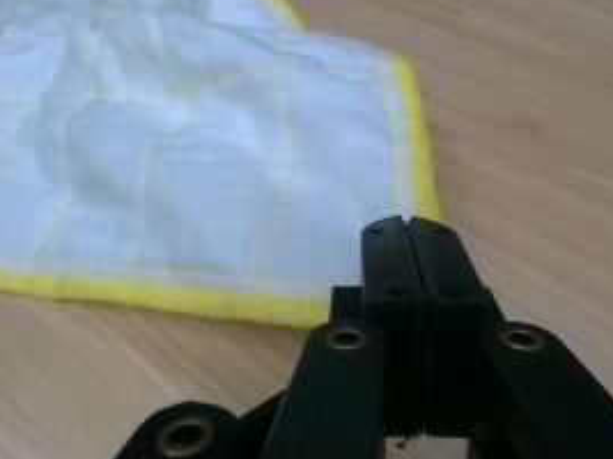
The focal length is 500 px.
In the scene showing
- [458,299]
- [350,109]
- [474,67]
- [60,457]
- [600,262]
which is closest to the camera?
[458,299]

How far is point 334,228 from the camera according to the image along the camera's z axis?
163mm

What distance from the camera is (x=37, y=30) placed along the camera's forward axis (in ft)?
0.81

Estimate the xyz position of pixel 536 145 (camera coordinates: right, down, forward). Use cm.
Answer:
(9.4, -3.4, 19.6)

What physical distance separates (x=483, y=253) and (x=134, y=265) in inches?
4.59

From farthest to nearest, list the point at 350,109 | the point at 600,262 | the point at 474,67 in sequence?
the point at 474,67 → the point at 350,109 → the point at 600,262

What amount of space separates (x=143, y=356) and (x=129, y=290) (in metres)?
0.02

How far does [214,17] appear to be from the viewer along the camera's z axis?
0.780ft

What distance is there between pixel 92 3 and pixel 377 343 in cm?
24.4

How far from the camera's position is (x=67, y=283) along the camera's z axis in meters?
0.17

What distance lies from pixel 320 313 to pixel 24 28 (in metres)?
0.21

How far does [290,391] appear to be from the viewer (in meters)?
0.06

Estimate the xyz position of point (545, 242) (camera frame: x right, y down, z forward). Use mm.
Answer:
(83, 4, 166)

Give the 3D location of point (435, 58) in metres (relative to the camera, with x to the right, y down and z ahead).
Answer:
(0.063, -0.083, 0.239)

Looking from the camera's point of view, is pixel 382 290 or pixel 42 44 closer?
pixel 382 290

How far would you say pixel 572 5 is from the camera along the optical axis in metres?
0.26

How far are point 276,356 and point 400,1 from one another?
0.22 metres

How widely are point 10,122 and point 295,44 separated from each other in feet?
0.40

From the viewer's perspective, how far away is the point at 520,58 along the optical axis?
234 millimetres

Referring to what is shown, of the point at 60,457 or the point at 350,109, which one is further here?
the point at 350,109

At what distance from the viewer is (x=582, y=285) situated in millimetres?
154

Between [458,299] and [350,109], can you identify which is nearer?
[458,299]

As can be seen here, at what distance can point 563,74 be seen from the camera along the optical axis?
0.22 m
